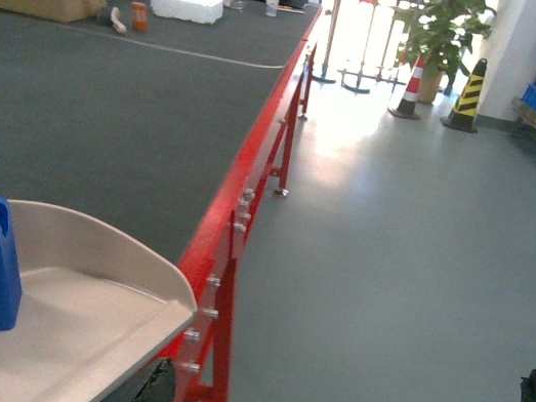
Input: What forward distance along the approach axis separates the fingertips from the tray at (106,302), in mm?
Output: 183 millimeters
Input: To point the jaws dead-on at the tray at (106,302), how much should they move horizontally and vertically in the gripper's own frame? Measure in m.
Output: left: 0.171 meters; down: 0.126 meters
